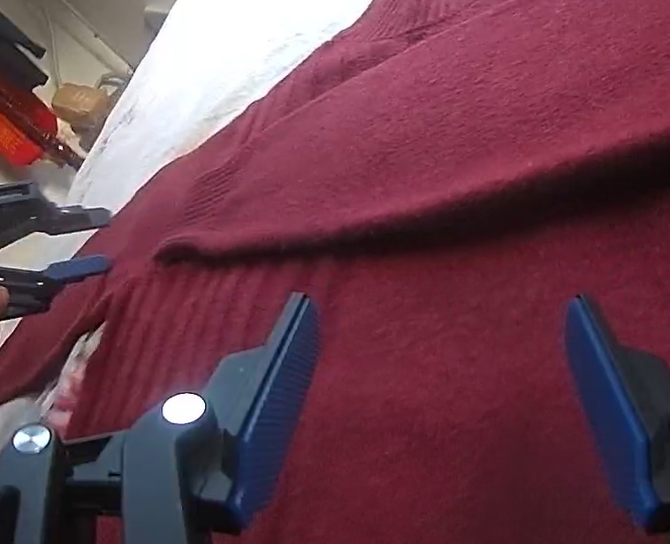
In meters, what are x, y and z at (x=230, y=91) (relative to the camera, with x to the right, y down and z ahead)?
(-0.114, -0.183, 0.542)

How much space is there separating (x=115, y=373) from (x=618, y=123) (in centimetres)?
33.2

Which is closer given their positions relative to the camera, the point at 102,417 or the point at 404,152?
the point at 404,152

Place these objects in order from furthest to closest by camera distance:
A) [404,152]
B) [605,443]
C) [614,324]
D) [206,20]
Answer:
1. [206,20]
2. [404,152]
3. [614,324]
4. [605,443]

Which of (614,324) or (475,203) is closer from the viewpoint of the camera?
(614,324)

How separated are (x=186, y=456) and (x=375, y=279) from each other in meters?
0.156

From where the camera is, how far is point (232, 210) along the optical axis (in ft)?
1.148

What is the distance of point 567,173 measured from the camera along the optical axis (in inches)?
6.74

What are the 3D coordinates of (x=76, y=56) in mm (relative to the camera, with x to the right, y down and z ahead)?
(-1376, -1014, 2418)

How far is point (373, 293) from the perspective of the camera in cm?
22.4

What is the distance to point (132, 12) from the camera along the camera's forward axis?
236.5cm

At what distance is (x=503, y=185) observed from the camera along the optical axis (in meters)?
0.191

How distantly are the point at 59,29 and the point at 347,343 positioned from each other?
2790mm

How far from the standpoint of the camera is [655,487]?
0.208 feet

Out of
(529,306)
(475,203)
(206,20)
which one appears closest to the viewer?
(529,306)

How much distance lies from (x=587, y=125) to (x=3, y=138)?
2.375 meters

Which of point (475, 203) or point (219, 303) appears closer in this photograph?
point (475, 203)

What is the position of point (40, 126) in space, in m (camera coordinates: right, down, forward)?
(-1.272, -0.537, 2.007)

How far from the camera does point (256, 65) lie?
533 millimetres

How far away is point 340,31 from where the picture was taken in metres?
0.440

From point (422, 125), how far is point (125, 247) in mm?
297

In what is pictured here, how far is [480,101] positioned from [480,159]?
3.8 cm

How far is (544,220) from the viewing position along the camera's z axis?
178mm
